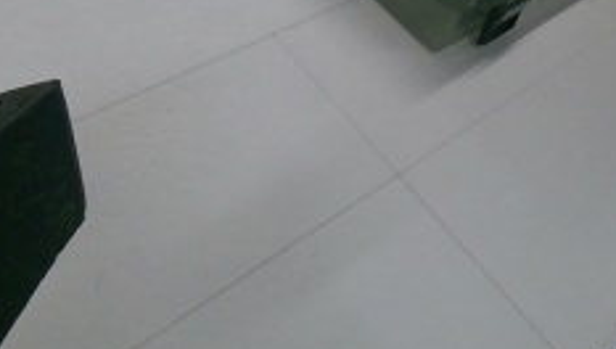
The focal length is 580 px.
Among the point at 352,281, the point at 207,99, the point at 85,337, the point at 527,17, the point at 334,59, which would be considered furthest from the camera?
the point at 527,17

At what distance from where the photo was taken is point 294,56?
0.890ft

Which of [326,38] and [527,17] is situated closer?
[326,38]

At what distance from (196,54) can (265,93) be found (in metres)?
0.04

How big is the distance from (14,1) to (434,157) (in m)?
0.20

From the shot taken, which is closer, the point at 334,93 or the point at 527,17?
the point at 334,93

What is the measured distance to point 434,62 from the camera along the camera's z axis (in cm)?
28.5

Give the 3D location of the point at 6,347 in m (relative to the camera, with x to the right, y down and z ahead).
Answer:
(-0.097, 0.055, 0.188)

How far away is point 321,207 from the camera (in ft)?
0.77

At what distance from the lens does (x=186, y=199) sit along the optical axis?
225 millimetres

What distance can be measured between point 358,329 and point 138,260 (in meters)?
0.08

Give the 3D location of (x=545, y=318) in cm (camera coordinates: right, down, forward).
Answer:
(9.4, 5.7, 22.5)

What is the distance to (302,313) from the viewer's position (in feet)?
0.69

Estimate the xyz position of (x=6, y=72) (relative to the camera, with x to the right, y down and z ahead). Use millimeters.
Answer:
(-126, -43, 241)

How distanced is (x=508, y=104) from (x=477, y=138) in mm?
30

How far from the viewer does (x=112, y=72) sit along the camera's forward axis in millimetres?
250

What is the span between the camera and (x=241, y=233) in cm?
22.2

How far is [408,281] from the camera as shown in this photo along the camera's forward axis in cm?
22.3

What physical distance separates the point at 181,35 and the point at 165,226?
0.319ft

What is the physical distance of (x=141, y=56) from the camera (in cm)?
25.7

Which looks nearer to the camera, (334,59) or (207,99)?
(207,99)

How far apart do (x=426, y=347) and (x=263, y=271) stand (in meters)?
0.07

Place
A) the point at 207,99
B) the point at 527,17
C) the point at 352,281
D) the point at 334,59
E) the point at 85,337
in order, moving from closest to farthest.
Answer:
the point at 85,337
the point at 352,281
the point at 207,99
the point at 334,59
the point at 527,17
